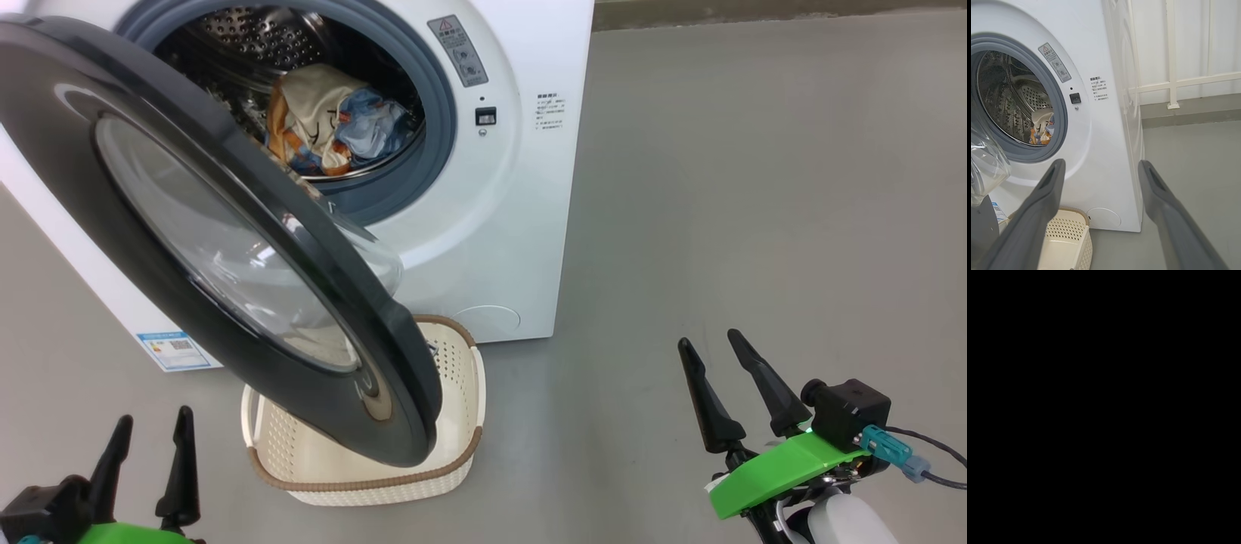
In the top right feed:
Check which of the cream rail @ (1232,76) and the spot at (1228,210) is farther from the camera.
The cream rail @ (1232,76).
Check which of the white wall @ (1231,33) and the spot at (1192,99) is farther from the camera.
The spot at (1192,99).
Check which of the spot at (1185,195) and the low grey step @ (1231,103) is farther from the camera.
The low grey step @ (1231,103).
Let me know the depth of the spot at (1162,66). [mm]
Around 1050 mm.
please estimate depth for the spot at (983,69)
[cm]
Around 51.3 cm.
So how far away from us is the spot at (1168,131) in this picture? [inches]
Around 43.2 in.
